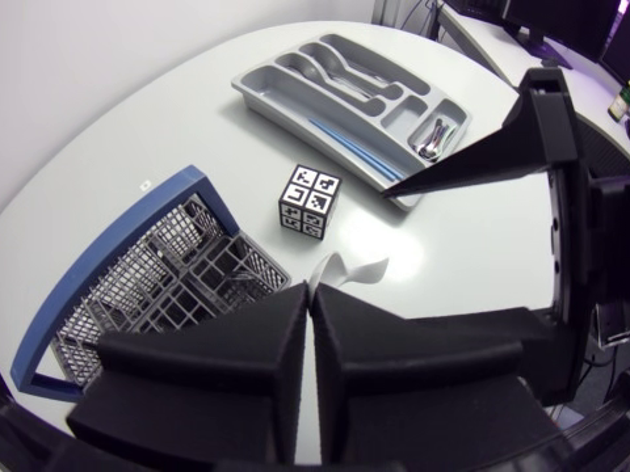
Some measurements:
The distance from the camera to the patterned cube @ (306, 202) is 34.0 centimeters.
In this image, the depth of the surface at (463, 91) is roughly 56.8 centimeters.
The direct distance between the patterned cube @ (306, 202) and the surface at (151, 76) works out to 52.0 centimeters.
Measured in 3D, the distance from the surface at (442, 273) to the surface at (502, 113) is 45.4 centimeters.
